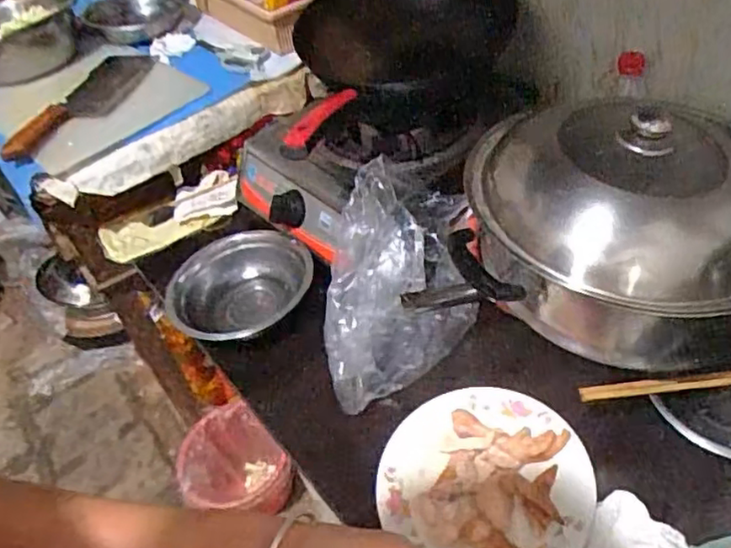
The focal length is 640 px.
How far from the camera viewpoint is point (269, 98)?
968 mm

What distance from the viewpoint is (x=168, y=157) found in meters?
0.91

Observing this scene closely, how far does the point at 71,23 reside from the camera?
108.8 cm

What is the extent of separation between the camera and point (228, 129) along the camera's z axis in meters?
0.94

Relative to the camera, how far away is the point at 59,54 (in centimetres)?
102.6

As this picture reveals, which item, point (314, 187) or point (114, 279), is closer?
point (314, 187)

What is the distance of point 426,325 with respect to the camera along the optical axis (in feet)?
2.45

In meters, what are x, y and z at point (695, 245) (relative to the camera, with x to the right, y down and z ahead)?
(0.289, -0.025, 0.536)

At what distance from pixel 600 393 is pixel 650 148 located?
234mm

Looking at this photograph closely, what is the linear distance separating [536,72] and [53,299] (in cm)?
123.4

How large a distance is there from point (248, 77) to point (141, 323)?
51.3 centimetres

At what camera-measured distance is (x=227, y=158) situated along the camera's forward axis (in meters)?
1.03

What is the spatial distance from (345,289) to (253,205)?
293mm

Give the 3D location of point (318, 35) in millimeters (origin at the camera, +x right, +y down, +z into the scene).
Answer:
(-70, -361, 954)

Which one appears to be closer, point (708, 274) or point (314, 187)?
point (708, 274)

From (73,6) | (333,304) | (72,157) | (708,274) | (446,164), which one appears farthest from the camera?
(73,6)

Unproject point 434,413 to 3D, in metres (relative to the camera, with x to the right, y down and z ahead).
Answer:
(0.071, 0.141, 0.658)

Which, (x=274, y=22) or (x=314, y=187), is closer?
(x=314, y=187)

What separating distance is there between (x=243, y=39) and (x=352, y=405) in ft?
2.09

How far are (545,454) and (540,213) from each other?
0.23m

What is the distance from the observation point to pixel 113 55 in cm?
103.3

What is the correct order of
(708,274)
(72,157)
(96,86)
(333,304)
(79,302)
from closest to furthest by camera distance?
(708,274), (333,304), (72,157), (96,86), (79,302)

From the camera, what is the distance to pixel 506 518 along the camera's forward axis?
588 mm
